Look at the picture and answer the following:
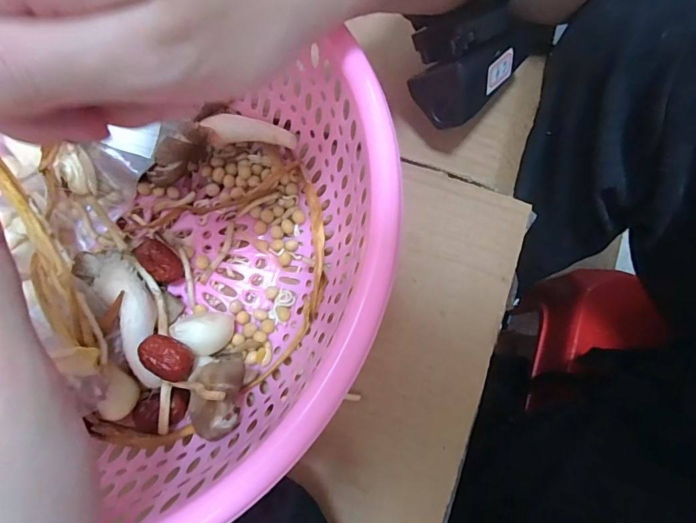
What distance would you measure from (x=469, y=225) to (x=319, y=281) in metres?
0.089

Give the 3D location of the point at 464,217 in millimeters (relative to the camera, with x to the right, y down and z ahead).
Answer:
(64, -25, 239)

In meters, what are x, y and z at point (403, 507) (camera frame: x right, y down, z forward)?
(0.027, 0.119, 0.210)

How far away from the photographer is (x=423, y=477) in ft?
0.697

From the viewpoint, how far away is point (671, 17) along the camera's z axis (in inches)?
7.86

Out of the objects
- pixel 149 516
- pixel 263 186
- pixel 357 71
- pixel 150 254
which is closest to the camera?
pixel 149 516

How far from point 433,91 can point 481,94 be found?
2.6 centimetres

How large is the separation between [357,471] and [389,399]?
0.038m

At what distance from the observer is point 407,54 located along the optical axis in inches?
9.15

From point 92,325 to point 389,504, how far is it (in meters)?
0.166

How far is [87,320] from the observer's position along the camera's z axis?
0.203m

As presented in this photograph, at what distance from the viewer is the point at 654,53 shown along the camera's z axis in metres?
0.210

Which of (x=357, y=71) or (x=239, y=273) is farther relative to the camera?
(x=239, y=273)

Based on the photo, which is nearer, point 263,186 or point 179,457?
point 179,457

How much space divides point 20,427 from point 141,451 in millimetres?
102

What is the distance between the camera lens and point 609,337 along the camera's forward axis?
1.692 ft

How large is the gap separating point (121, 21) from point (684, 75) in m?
0.242

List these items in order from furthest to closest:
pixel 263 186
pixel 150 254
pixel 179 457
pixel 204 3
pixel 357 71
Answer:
pixel 263 186, pixel 150 254, pixel 179 457, pixel 357 71, pixel 204 3

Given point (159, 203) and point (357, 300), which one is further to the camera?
point (159, 203)

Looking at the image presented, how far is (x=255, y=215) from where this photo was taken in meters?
0.240

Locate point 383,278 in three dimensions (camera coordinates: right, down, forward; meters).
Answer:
(0.013, 0.006, 0.153)

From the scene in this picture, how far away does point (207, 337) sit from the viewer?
0.207 meters

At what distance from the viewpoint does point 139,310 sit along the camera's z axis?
0.205 metres
